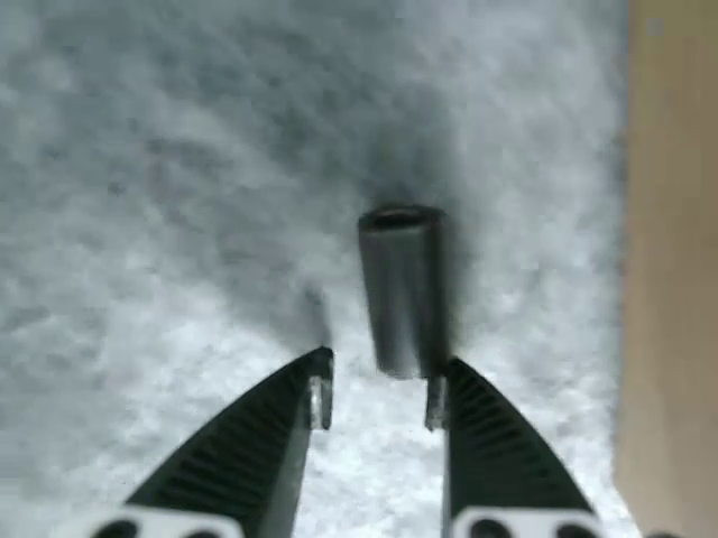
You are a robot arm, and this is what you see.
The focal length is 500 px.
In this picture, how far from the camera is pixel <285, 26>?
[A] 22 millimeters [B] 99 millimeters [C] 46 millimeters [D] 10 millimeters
[B] 99 millimeters
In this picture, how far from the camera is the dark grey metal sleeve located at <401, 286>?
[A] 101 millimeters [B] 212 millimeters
[A] 101 millimeters
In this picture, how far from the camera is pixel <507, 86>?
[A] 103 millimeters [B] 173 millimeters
[A] 103 millimeters
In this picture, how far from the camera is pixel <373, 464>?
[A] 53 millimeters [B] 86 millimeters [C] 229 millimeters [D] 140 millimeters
[D] 140 millimeters
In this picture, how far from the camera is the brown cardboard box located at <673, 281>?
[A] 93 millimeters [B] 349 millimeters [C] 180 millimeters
[A] 93 millimeters
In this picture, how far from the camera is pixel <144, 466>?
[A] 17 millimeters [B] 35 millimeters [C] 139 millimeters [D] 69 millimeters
[C] 139 millimeters
